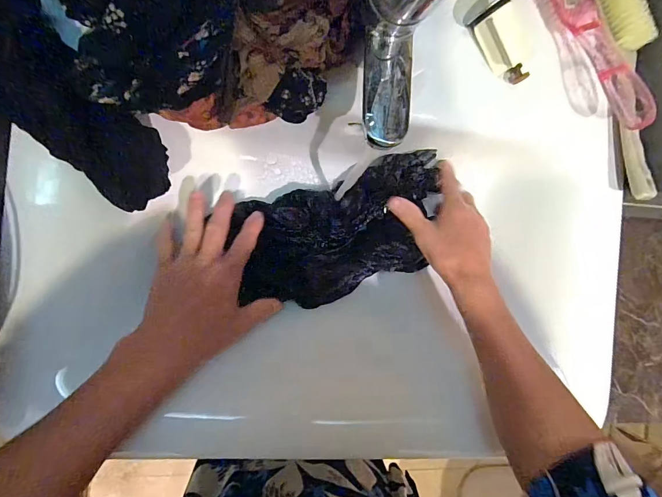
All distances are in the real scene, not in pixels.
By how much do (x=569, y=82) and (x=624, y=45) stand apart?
6.8cm

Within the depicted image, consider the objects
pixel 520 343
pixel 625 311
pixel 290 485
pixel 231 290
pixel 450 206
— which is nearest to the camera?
pixel 520 343

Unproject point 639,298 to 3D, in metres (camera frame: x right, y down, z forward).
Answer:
(0.420, 0.068, 0.467)

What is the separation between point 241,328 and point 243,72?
0.21 metres

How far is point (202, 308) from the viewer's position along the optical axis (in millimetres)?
302

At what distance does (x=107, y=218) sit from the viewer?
1.005 feet

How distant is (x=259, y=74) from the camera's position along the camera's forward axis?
231mm

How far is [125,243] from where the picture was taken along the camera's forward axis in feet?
1.04

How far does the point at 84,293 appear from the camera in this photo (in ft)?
0.96

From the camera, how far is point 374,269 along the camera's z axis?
39.4cm

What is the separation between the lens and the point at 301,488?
38.8 centimetres

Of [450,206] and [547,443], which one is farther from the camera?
[450,206]

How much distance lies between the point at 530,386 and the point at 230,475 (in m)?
0.36

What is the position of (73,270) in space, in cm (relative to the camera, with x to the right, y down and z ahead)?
(-21.3, 1.8, 28.5)

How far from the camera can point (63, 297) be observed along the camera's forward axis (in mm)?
280

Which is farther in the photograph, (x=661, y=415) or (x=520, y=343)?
(x=661, y=415)

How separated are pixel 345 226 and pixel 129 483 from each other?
111.3 centimetres

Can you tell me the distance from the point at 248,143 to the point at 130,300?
21.0 cm

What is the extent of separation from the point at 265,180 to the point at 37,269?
0.23 m

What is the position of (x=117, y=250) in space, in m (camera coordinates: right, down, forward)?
(-0.194, 0.001, 0.313)

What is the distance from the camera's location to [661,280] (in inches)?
18.63

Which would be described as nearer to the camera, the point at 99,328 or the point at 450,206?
the point at 99,328

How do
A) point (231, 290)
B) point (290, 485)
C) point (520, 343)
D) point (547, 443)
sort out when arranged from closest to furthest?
1. point (547, 443)
2. point (520, 343)
3. point (231, 290)
4. point (290, 485)
